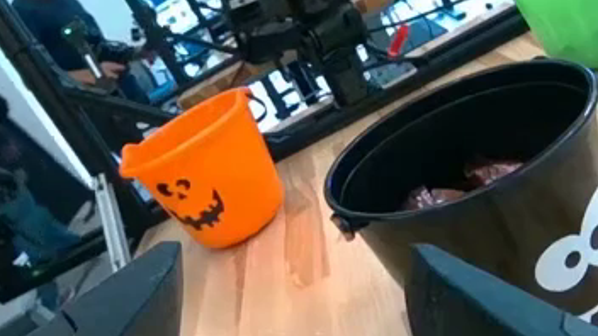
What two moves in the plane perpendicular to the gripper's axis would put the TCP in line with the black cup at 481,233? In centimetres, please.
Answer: It's 8.6 cm to the right and 5.0 cm down in the gripper's frame.
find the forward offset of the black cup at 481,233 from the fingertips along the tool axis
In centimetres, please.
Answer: 11.9 cm from the fingertips.
